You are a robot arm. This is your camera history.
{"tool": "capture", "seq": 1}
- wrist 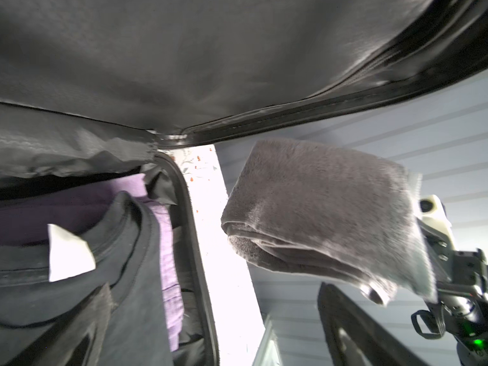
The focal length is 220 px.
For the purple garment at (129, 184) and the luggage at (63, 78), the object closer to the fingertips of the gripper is the luggage.
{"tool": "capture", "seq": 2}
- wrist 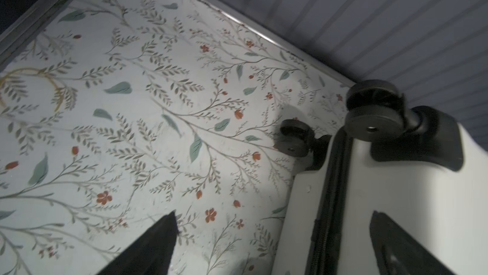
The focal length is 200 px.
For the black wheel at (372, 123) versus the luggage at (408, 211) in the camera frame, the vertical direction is up.
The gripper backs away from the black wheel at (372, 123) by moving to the left.
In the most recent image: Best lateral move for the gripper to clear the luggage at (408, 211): left.
